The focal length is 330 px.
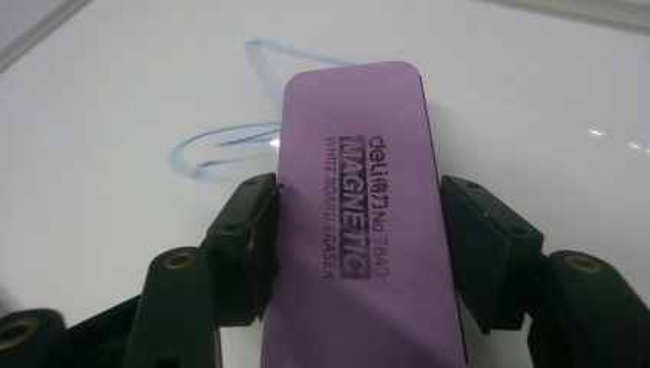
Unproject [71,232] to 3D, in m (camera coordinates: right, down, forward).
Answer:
(-0.113, 0.021, 0.147)

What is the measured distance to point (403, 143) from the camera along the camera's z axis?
0.304ft

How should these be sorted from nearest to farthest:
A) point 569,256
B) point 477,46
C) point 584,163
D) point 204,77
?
1. point 569,256
2. point 584,163
3. point 477,46
4. point 204,77

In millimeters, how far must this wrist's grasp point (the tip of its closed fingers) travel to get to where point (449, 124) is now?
62

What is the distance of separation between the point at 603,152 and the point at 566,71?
0.041 meters

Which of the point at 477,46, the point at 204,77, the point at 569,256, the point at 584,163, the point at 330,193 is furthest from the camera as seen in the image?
the point at 204,77

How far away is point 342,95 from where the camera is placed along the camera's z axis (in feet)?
0.337

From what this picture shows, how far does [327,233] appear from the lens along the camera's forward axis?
86 millimetres

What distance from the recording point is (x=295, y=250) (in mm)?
86

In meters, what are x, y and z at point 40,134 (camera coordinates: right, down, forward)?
(-0.153, -0.028, 0.179)

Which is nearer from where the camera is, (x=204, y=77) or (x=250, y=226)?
(x=250, y=226)

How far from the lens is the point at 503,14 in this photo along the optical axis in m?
0.162

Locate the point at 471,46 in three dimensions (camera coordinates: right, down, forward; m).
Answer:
(0.070, -0.065, 0.156)

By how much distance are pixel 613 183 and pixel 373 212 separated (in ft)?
0.320

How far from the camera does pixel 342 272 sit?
81 mm

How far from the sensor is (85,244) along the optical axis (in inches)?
5.64

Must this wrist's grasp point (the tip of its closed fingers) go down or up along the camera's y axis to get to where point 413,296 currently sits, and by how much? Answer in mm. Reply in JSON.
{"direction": "down", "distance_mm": 18}

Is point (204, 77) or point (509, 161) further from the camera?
point (204, 77)

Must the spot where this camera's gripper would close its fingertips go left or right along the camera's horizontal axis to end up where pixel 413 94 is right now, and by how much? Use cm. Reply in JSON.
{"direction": "right", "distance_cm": 1.8}

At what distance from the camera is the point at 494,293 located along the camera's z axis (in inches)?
2.75

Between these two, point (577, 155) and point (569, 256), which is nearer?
point (569, 256)

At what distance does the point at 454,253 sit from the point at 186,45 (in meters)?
0.185

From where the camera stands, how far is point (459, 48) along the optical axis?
0.157 metres

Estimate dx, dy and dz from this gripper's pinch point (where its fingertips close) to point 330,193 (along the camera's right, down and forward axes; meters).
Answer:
(-0.007, -0.006, -0.022)

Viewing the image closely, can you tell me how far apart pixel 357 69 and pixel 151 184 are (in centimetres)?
10.7

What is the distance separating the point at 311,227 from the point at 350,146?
26 millimetres
